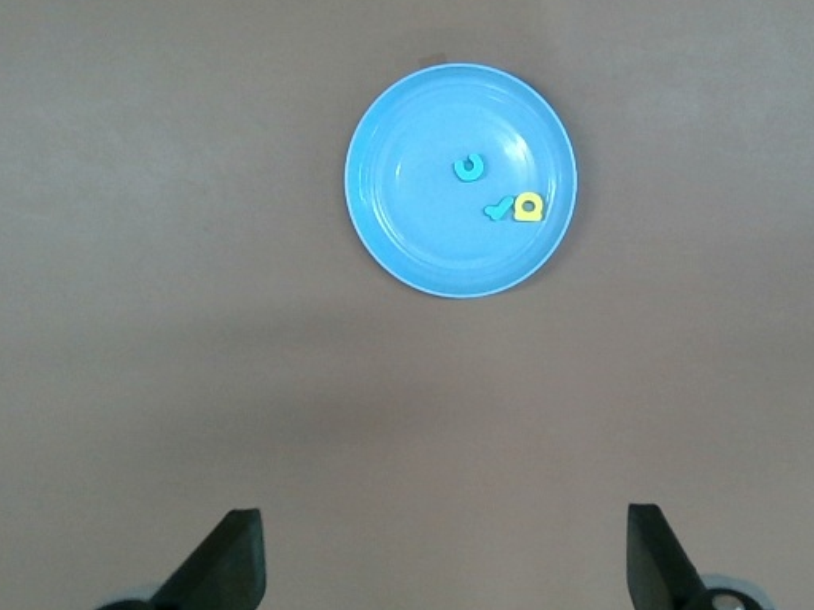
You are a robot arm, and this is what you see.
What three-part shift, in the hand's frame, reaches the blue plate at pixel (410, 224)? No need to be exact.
Left by 6 cm / up by 8 cm / forward by 40 cm
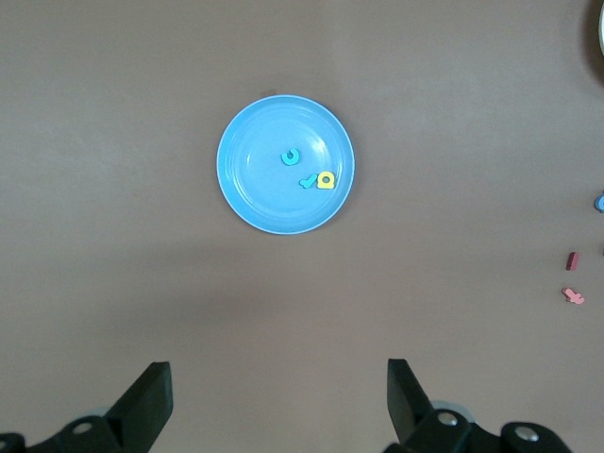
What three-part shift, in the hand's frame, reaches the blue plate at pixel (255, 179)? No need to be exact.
Left by 6 cm / up by 10 cm / forward by 39 cm
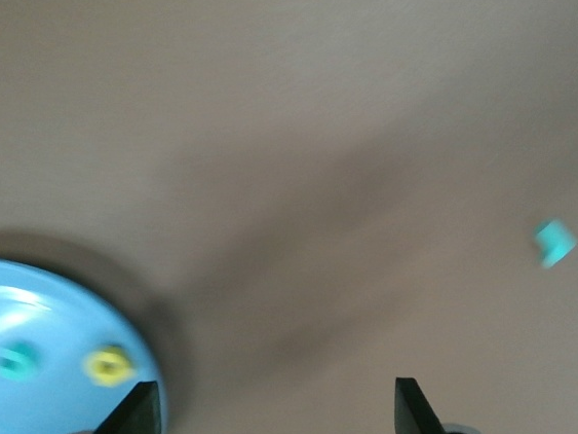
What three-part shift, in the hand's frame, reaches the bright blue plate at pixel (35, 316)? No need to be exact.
Left by 17 cm / up by 0 cm / forward by 10 cm
